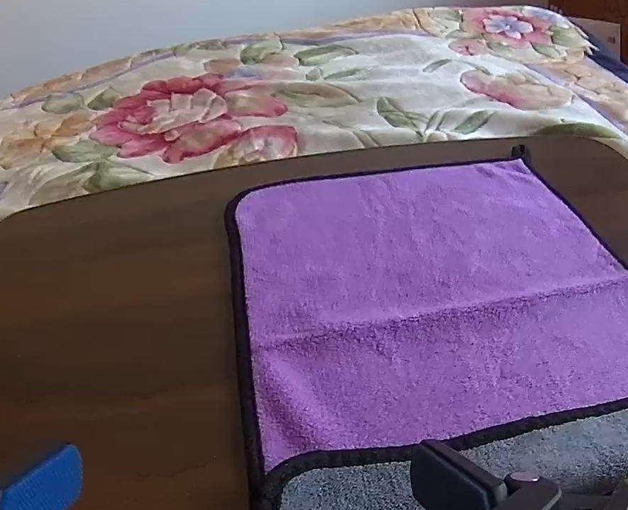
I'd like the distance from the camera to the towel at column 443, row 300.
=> 32.8 cm.
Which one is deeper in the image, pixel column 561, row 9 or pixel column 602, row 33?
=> Pixel column 561, row 9.
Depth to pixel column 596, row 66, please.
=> 78.4 cm.
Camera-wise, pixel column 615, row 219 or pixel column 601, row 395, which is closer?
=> Pixel column 601, row 395.
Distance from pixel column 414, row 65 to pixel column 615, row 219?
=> 44.7 cm.
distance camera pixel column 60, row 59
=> 147.0 cm.
